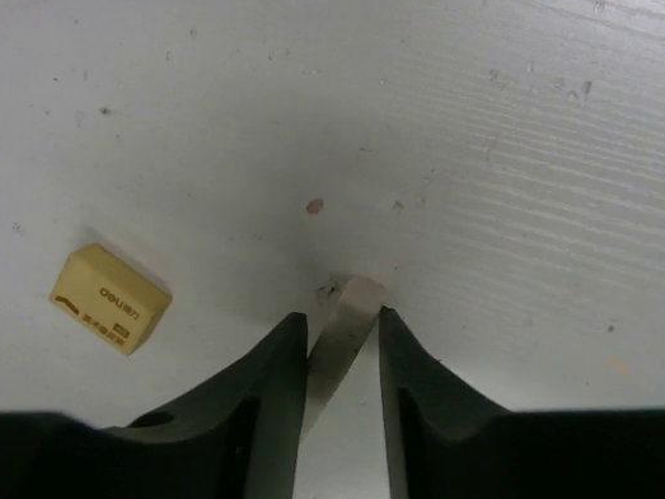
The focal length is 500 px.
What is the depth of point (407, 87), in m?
0.132
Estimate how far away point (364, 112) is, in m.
0.137
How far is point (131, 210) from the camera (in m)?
0.159
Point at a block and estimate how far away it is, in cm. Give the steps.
Position in the image: (99, 290)
Opposite edges: (64, 266), (153, 329)
Apparent span = √((153 - 64)² + (329 - 266)²) = 109 px
Real span ≈ 3.4 cm
Distance from the camera = focal length · real span / apparent span = 500 · 3.4 / 109 = 15.6 cm
